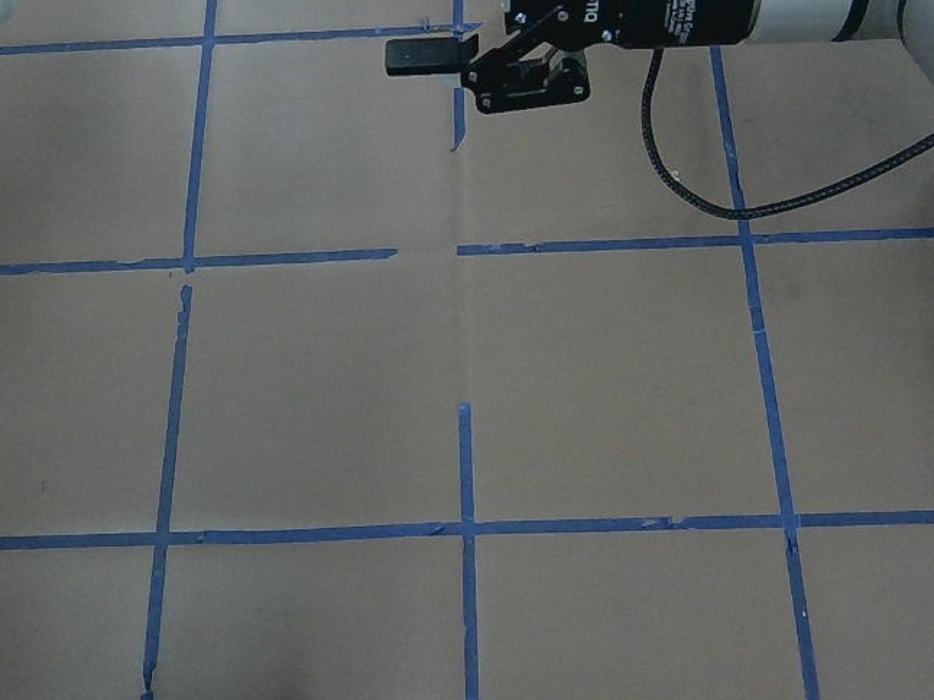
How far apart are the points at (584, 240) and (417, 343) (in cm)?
17.3
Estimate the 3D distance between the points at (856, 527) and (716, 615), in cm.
12.9
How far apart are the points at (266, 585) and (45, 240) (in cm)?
37.2
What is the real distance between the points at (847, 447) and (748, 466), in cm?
8.0
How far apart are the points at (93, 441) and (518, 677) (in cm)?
38.8
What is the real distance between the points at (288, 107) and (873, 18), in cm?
60.5
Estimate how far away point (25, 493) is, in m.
0.812
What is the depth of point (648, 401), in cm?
82.3
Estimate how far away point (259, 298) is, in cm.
87.4
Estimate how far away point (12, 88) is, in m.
0.984
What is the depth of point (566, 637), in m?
0.748
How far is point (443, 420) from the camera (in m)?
0.825
